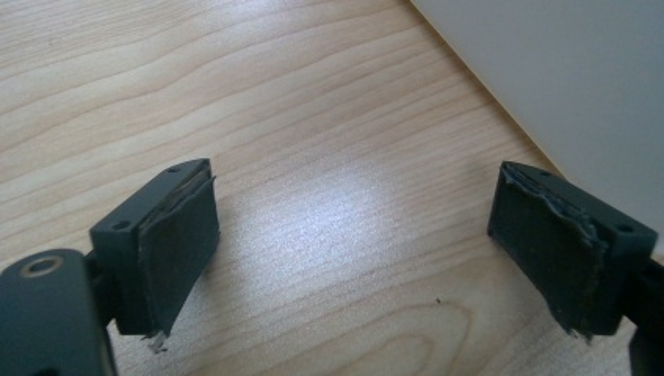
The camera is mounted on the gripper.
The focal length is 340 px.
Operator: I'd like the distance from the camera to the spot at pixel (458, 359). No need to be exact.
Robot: ~0.09 m
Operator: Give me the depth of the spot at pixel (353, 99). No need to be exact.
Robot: ~0.12 m
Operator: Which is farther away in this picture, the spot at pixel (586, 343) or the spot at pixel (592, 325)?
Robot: The spot at pixel (586, 343)
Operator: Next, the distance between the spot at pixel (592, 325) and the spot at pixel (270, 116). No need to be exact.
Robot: ~0.10 m
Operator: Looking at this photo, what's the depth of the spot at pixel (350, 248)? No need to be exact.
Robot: ~0.10 m
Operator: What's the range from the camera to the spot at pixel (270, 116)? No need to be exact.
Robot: ~0.12 m
